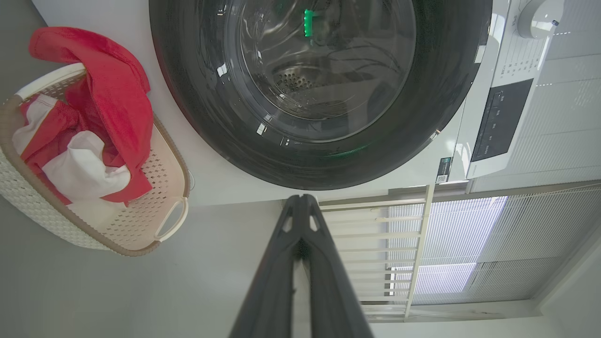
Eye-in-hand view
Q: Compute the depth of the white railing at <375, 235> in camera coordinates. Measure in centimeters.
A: 193.4
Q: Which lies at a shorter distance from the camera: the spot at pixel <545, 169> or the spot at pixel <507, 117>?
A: spot at pixel <507, 117>
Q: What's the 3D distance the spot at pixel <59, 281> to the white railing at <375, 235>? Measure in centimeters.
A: 190.5
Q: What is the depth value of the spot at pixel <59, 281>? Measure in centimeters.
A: 36.8
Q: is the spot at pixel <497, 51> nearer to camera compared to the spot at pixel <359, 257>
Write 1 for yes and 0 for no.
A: 1
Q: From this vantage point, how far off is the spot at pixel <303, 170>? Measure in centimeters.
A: 46.3
